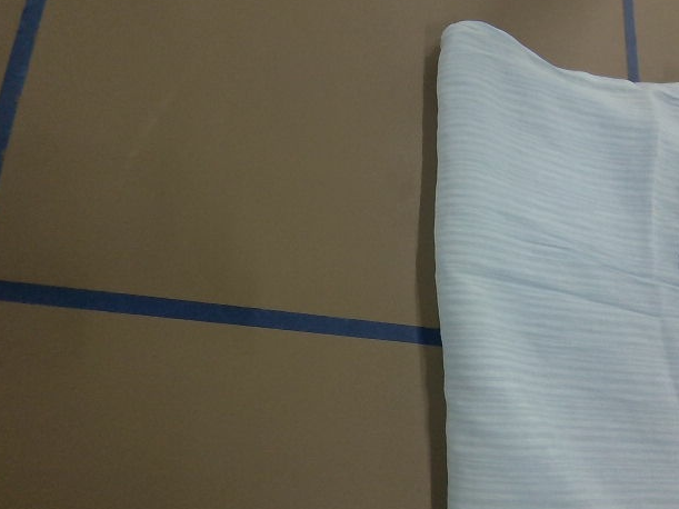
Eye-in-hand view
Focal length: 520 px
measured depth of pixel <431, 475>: 27.6 cm
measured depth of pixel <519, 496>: 27.6 cm
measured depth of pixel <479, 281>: 29.6 cm
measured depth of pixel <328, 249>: 28.9 cm
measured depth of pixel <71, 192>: 26.3 cm
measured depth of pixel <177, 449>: 24.9 cm
